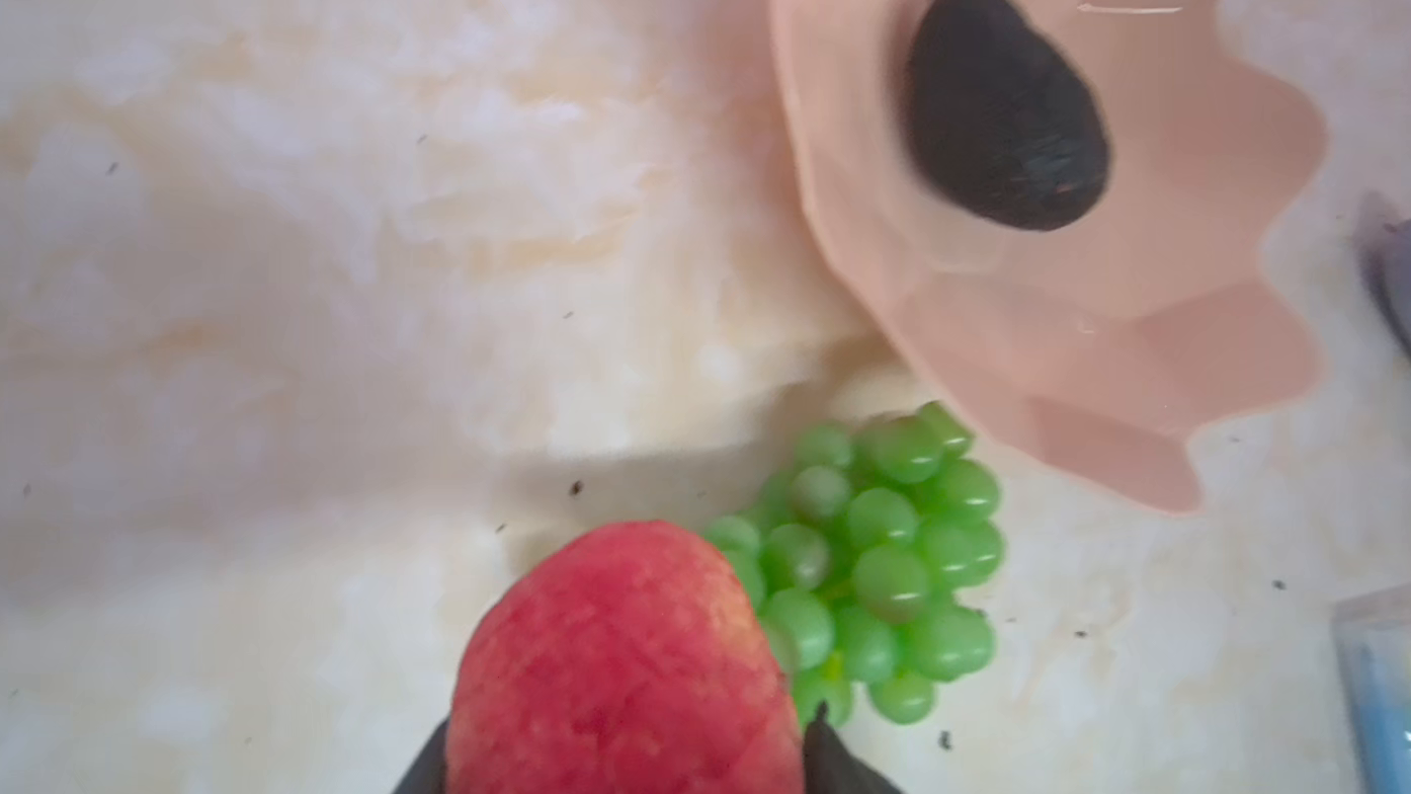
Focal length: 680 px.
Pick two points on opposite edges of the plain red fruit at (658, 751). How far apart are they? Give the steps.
Actual size ~ 4.2 cm
Endpoints: (446, 751), (800, 751)
Apparent size = 800 - 446 = 354 px
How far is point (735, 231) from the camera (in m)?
0.239
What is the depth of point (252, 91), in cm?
18.7
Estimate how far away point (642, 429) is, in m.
0.217
